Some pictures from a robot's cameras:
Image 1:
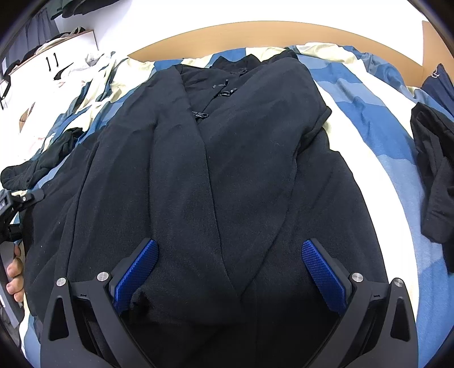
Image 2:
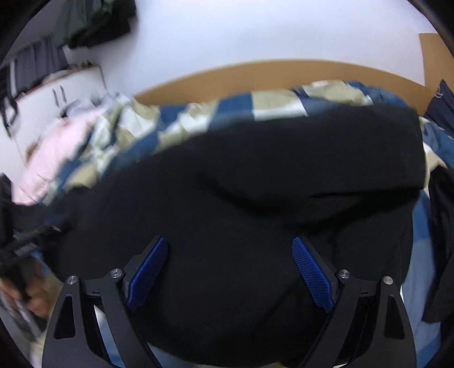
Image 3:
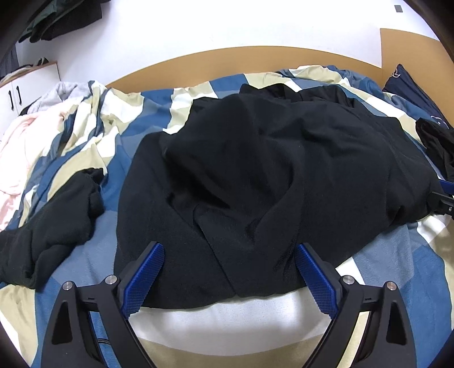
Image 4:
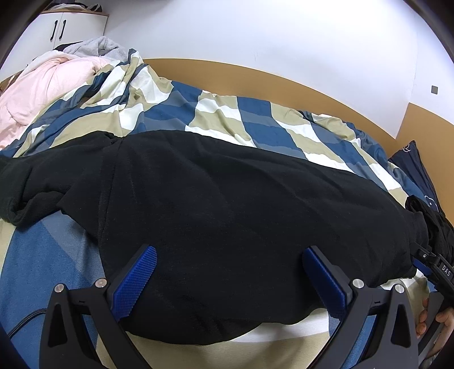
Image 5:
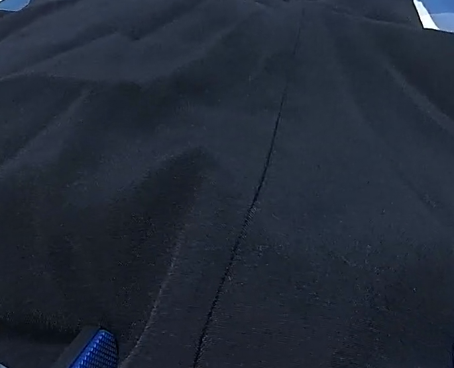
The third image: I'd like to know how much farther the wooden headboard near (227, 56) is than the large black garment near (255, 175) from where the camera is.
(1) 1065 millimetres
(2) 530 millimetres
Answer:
(2) 530 millimetres
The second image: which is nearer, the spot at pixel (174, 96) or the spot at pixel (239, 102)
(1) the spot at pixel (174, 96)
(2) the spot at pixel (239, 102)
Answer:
(2) the spot at pixel (239, 102)
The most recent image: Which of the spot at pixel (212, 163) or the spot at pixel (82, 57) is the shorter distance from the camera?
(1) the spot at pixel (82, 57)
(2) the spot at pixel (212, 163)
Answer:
(2) the spot at pixel (212, 163)
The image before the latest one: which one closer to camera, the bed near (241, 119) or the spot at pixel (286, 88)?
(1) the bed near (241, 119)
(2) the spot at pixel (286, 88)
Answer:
(1) the bed near (241, 119)
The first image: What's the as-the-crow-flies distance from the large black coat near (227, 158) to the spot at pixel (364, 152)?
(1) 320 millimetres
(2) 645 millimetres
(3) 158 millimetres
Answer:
(3) 158 millimetres
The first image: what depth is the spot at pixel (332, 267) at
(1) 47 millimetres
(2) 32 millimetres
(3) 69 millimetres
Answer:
(3) 69 millimetres
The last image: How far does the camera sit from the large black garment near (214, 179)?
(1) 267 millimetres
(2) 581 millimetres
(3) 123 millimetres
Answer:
(3) 123 millimetres
